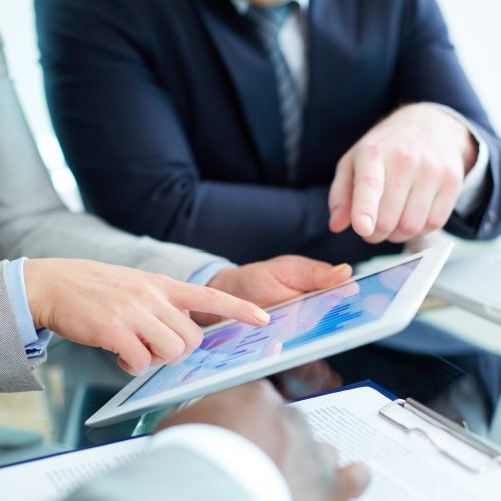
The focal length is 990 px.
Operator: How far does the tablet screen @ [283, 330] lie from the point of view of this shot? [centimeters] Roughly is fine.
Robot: 63cm.
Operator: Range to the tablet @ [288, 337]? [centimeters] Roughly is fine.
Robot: 60cm.
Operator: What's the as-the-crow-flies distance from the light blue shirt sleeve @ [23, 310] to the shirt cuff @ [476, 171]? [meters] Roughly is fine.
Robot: 0.41m.
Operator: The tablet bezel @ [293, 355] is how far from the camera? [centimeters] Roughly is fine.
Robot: 56cm.
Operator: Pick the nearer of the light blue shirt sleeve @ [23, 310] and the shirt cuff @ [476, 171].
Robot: The light blue shirt sleeve.
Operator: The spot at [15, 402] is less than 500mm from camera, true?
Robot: No.
